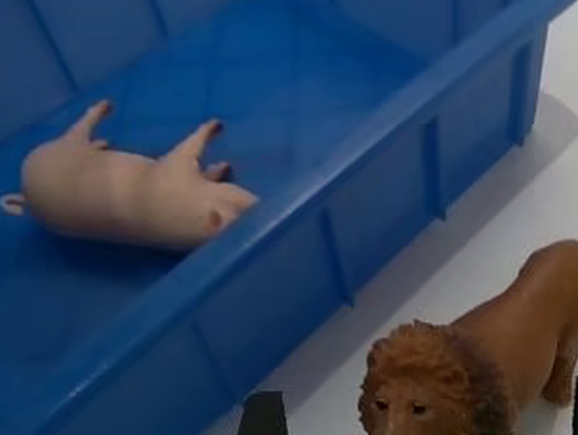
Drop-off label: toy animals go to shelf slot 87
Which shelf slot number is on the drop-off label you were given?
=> Slot 87
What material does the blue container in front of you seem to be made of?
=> It looks like it's made of plastic.
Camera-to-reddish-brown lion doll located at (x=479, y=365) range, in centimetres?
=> 16.5 cm, roughly.
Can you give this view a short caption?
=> Toy pig in a bin, lion outside
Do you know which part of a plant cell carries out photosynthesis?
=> The chloroplast
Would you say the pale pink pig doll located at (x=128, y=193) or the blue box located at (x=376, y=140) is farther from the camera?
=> The pale pink pig doll sits farther back.
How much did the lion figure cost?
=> I can't tell what it cost just from looking at it.
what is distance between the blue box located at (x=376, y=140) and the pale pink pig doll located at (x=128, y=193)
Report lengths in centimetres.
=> Somewhere around 9.7 cm.
